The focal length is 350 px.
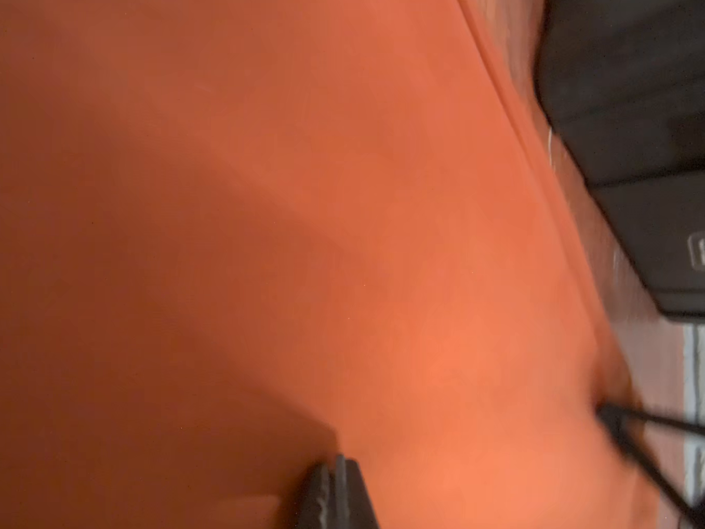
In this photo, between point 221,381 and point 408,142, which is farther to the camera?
point 408,142

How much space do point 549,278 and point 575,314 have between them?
1.71 inches

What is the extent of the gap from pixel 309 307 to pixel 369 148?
50mm

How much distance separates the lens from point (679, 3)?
152 mm

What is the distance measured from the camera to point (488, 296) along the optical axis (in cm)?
14.8

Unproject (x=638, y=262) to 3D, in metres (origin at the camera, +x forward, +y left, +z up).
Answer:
(0.320, -0.252, 0.001)

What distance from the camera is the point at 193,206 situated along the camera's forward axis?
0.08 meters

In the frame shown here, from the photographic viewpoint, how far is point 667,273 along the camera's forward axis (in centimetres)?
32.0

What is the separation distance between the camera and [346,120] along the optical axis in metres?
0.10

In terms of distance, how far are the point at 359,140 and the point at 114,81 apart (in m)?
0.06

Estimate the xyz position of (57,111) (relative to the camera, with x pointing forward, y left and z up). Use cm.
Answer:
(6.4, 5.5, 2.7)

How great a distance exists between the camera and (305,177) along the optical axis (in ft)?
0.31

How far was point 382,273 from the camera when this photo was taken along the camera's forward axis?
0.11 m

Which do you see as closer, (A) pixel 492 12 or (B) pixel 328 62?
(B) pixel 328 62

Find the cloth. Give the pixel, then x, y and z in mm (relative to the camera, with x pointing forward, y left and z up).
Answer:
(222,196), at (81, 31, 15)

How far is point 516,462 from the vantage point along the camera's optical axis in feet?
0.52

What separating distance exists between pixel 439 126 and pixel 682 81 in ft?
0.41

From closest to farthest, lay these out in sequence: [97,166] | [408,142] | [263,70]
1. [97,166]
2. [263,70]
3. [408,142]
